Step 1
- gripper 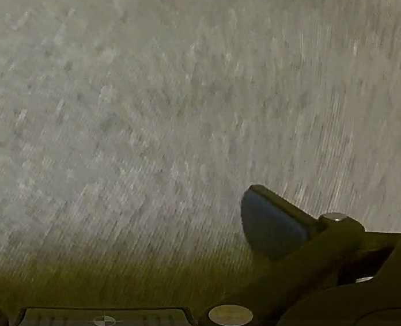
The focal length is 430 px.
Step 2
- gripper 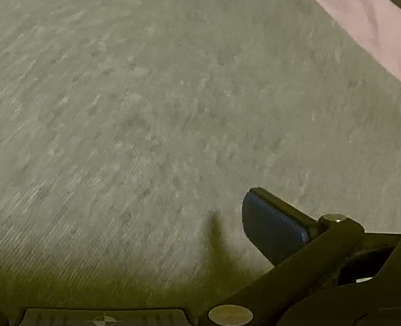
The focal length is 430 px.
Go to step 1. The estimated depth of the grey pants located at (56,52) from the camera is sixteen centimetres.
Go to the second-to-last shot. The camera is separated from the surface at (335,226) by ten centimetres.
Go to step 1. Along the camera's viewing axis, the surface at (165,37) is seventeen centimetres out.
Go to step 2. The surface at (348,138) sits twenty-six centimetres from the camera.
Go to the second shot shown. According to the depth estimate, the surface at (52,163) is seventeen centimetres from the camera.
